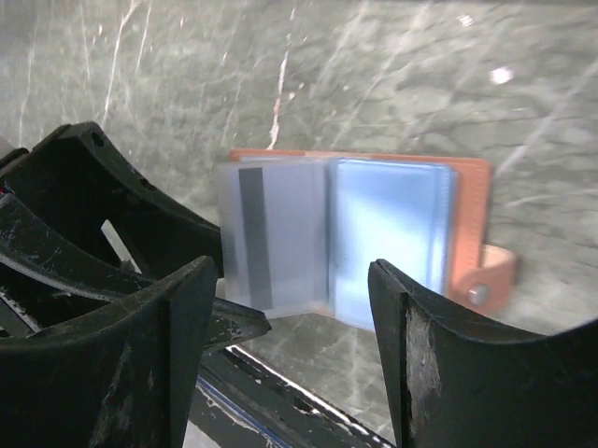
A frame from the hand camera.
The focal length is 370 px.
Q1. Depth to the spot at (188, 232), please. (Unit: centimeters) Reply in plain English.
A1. The distance between the lens and the spot at (188, 232) is 20.2cm.

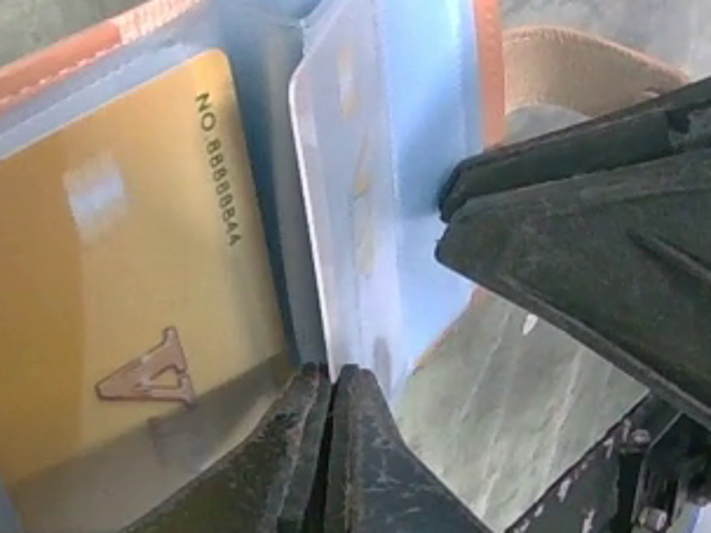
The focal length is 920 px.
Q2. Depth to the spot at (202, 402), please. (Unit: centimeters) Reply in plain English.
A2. The distance between the lens and the spot at (202, 402) is 14.3cm.

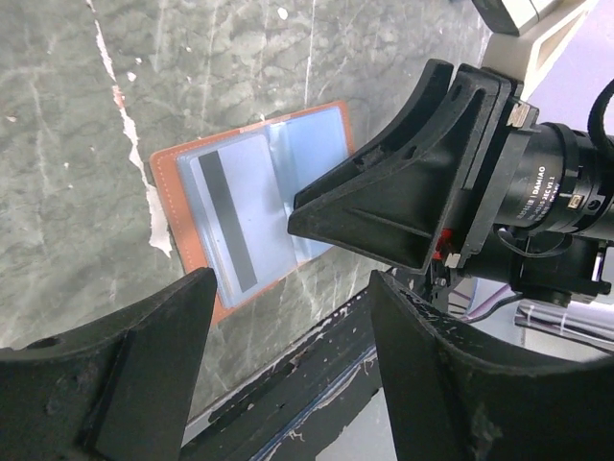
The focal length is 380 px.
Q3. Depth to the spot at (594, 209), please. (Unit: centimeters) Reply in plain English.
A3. The distance between the lens and the spot at (594, 209) is 18.8cm.

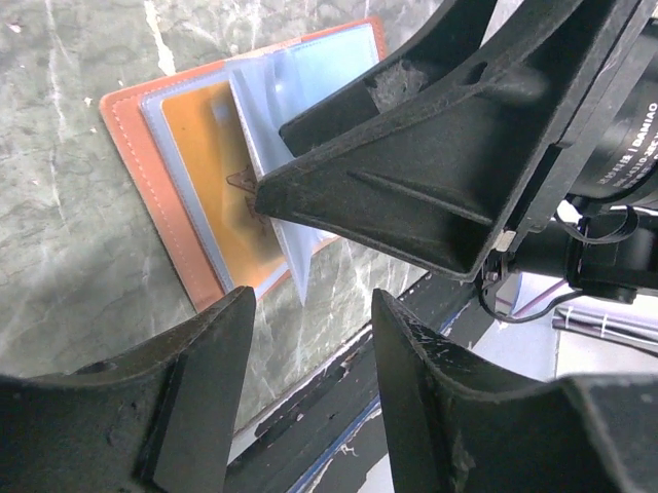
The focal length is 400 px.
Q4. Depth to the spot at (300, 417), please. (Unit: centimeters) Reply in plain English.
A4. The distance between the lens and the spot at (300, 417) is 23.7cm.

